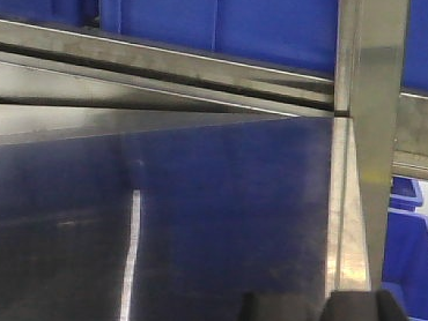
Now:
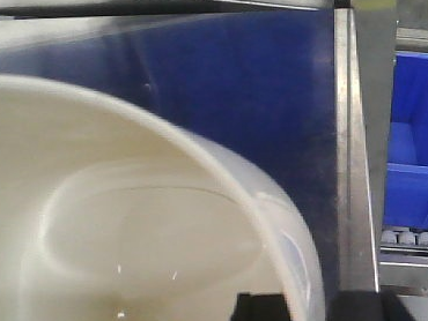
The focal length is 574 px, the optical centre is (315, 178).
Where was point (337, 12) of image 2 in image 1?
[336, 119]
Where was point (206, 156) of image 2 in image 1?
moved
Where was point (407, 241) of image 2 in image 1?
out of view
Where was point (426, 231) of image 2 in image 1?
out of view
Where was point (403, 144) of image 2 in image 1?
hidden
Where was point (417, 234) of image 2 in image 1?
out of view
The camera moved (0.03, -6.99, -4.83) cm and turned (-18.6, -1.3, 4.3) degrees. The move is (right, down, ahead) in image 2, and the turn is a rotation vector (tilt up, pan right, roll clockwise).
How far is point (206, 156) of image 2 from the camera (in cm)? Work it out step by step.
In image 1: it moved, so can't triangulate
Depth: about 11.0 cm
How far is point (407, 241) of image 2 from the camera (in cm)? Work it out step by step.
In image 1: out of view, so can't triangulate
Depth: about 109.0 cm
